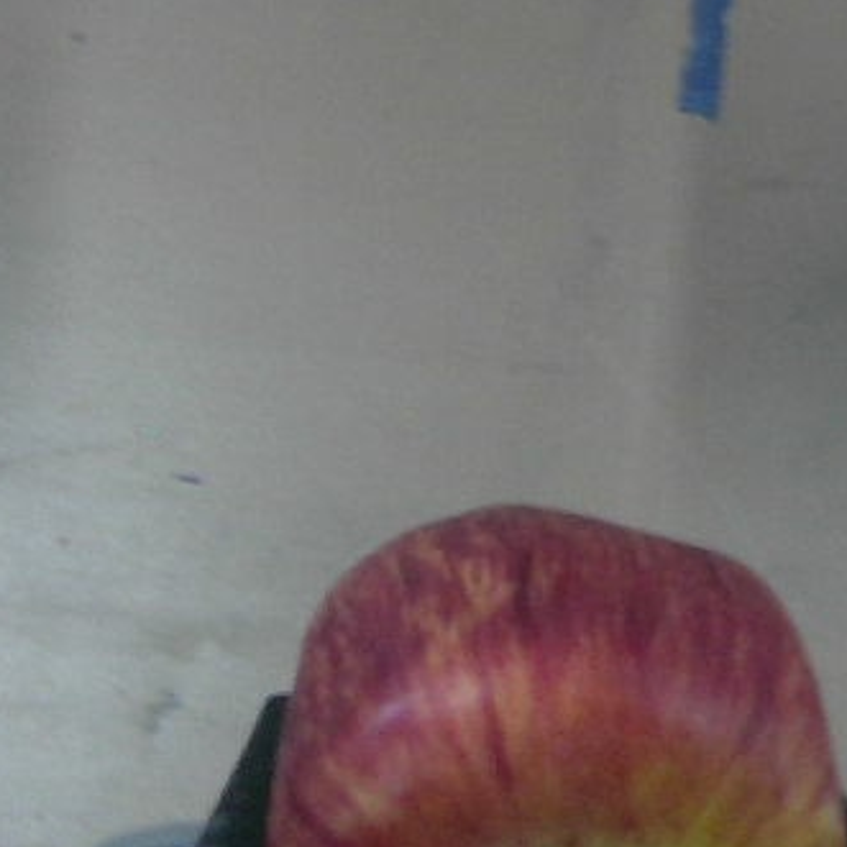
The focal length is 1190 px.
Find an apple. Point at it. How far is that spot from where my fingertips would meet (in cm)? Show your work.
Where the fingertips would meet: pixel (513, 756), depth: about 16.0 cm
Apple: pixel (559, 733), depth: about 10.6 cm
Forward = object depth - fingertip depth = 10.6 - 16.0 = -5.4 cm
Right of the fingertips: about 0.0 cm
Down from the fingertips: about -2.2 cm
Distance = sqrt(forward^2 + right^2 + down^2) = sqrt((-5.4)^2 + 0.0^2 + (-2.2)^2) = 5.8 cm
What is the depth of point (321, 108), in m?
0.291
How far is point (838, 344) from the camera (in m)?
0.298
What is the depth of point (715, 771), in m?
0.106
